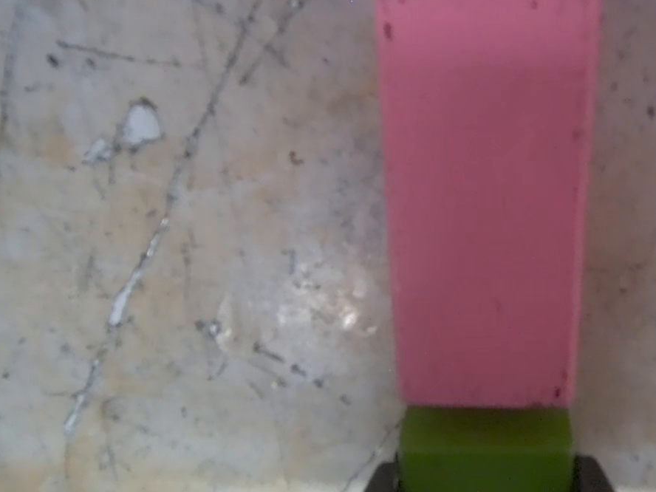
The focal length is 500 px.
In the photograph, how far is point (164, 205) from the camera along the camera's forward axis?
10.0cm

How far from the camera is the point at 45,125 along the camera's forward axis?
0.101 metres

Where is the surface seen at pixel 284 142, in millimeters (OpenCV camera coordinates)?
(-6, -16, 89)

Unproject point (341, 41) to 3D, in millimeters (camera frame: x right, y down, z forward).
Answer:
(3, -30, 81)

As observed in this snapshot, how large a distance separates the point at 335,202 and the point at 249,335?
1.22 inches

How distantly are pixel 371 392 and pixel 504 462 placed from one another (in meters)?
0.031

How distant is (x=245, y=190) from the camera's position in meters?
0.094

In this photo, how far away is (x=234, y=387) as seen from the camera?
110 mm

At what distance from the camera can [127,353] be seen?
113 millimetres

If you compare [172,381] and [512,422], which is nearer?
[512,422]

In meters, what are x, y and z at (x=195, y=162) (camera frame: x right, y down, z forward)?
(-0.021, -0.014, 0.095)

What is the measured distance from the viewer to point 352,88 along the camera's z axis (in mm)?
83

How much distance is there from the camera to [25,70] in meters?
0.099

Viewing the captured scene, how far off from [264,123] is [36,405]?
7.5 cm

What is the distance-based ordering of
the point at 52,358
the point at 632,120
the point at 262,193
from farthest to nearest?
the point at 52,358 → the point at 262,193 → the point at 632,120

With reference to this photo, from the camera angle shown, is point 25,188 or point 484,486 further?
point 25,188

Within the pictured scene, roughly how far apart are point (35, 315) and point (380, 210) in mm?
70

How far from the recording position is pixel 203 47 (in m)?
0.088

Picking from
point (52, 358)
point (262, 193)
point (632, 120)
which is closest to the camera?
point (632, 120)

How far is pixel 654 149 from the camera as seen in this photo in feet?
0.229

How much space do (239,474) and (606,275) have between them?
8.5cm

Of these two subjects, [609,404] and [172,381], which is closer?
[609,404]
